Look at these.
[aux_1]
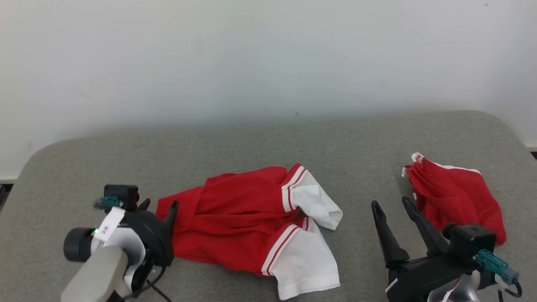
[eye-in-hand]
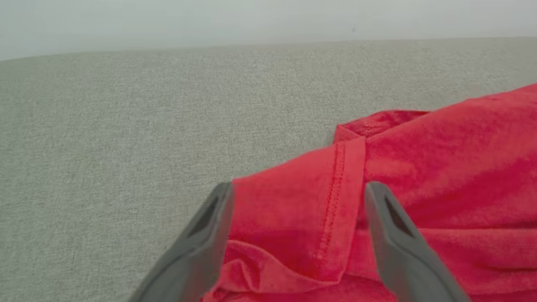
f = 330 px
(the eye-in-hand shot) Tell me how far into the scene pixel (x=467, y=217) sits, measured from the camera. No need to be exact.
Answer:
About 16cm
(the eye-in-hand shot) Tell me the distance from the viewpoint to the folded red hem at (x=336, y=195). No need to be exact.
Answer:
About 17cm
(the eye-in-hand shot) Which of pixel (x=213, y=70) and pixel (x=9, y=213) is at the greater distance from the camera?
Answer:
Pixel (x=213, y=70)
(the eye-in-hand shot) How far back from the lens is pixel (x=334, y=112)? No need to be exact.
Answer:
About 27cm
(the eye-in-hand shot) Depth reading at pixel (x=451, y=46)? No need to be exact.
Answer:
About 37cm
